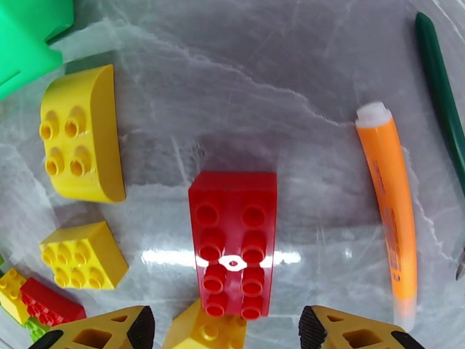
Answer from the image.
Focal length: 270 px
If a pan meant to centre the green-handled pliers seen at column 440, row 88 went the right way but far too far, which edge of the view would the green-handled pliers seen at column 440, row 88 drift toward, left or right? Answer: Left.
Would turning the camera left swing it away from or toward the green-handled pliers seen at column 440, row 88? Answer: Away from.
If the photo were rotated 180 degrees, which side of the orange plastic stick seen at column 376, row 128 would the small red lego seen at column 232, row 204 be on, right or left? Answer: Right.
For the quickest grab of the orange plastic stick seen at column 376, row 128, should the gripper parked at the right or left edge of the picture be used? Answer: Right.
